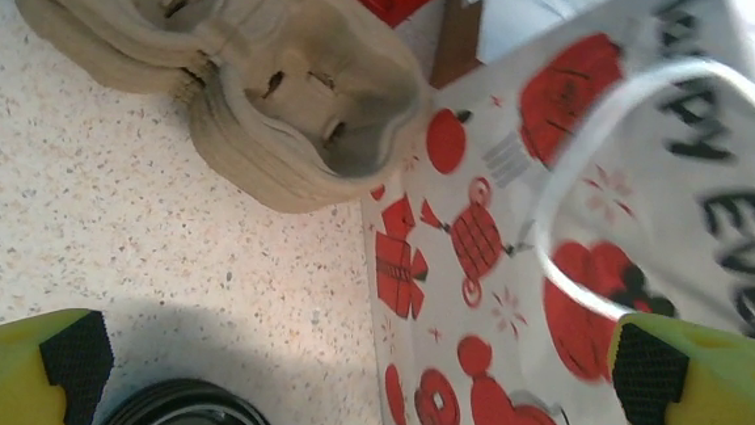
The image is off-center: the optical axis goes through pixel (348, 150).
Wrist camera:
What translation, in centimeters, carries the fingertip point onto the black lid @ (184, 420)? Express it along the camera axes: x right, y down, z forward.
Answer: [-8.1, 9.7, 15.3]
